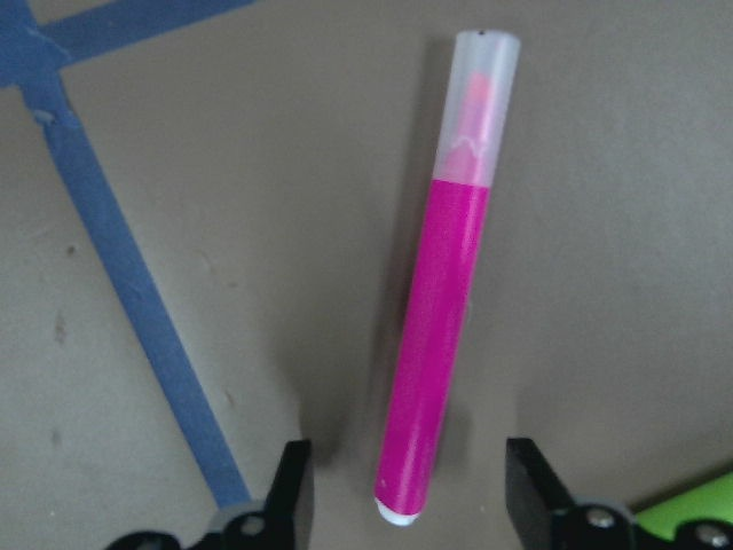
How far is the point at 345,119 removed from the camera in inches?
5.36

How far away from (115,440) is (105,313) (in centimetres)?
3.8

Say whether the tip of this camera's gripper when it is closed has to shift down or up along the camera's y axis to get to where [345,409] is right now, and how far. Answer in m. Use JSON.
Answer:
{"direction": "up", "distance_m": 0.018}

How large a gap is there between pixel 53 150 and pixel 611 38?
14.4 cm

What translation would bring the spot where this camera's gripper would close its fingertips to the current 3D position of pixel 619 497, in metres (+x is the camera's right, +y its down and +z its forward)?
(0.070, 0.016, 0.014)

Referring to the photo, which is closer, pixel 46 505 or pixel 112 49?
pixel 112 49

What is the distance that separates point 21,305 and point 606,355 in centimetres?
16.5

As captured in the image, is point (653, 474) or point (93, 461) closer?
point (93, 461)

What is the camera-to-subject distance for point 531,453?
142 mm

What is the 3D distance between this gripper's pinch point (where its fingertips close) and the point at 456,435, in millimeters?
17

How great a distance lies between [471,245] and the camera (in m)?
0.14

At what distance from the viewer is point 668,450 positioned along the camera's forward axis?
17.2 cm

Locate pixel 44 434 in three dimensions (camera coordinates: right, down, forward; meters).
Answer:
(-0.090, 0.044, 0.147)

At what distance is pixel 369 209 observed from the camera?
142mm

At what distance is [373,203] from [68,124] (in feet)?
0.25

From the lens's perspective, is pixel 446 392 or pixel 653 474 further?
pixel 653 474

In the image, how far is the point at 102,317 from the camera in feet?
0.46

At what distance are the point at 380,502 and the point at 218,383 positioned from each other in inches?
2.24

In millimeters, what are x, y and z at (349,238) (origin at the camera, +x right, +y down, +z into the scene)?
(-5, -10, 144)

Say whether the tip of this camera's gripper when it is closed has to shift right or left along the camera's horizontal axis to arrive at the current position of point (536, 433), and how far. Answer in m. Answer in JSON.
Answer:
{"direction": "right", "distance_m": 0.040}

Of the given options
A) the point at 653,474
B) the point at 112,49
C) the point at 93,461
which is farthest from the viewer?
the point at 653,474

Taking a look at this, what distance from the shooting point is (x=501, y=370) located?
0.519ft

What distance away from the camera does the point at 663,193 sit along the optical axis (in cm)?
15.0

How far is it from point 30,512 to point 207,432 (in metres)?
0.06

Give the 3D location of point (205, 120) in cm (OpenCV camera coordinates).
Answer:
(-4.1, -3.8, 13.2)

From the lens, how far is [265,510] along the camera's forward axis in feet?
0.38

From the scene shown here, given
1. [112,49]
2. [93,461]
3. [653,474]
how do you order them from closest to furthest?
[112,49]
[93,461]
[653,474]
